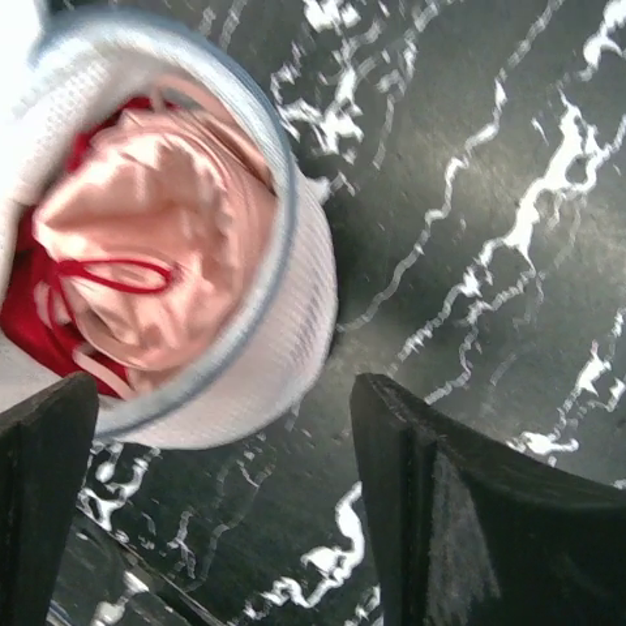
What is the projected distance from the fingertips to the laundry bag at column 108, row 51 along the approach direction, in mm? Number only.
122
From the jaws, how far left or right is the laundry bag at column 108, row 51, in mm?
left: 42
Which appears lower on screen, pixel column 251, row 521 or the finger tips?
pixel column 251, row 521
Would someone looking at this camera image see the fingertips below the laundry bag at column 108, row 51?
yes
